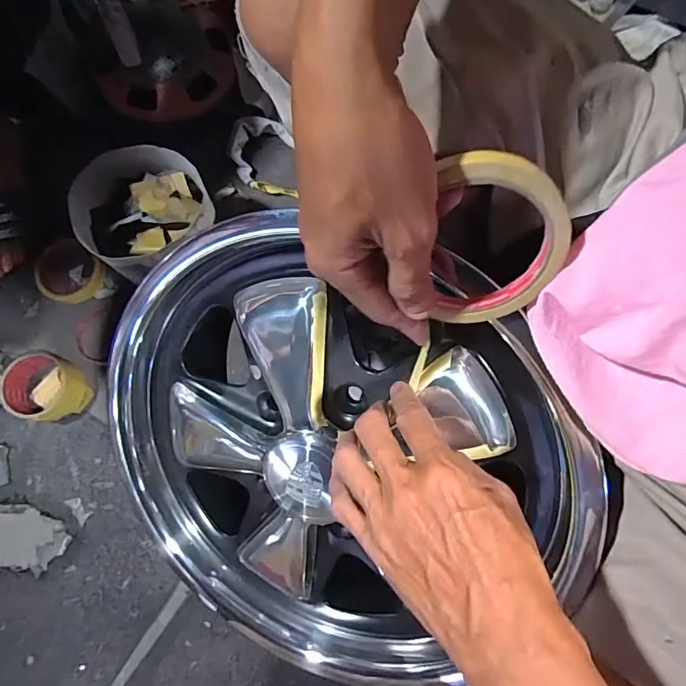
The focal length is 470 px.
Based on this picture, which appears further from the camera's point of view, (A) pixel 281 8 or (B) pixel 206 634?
(B) pixel 206 634

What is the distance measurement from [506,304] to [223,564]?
0.371 meters

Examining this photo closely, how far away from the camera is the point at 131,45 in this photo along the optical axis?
62.7 cm

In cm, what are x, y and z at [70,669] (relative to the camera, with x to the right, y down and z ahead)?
(-33.0, 39.7, 56.5)

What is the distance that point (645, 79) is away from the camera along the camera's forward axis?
29.9cm

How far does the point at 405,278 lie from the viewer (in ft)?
0.761

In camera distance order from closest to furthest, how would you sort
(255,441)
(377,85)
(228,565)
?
(377,85) → (255,441) → (228,565)

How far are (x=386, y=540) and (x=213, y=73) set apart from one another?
2.171 ft

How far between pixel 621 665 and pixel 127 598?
0.547 meters

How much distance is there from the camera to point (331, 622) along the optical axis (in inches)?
17.25

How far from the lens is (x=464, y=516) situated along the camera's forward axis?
24.1 cm

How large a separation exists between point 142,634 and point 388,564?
0.476 meters

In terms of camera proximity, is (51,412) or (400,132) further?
(51,412)

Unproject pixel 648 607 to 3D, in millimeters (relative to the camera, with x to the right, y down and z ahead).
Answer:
(182, 158, 278)

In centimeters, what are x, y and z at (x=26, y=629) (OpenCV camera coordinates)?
(-39.2, 35.5, 57.7)

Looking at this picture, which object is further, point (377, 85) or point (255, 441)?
point (255, 441)

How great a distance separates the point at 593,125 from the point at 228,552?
46.9cm

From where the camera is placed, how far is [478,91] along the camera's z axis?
0.262m

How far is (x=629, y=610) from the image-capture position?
283 millimetres

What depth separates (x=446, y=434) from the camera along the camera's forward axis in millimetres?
349

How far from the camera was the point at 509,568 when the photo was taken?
9.07 inches

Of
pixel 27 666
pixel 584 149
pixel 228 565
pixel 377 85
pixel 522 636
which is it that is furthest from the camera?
pixel 27 666

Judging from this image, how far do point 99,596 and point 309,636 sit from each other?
1.023 feet
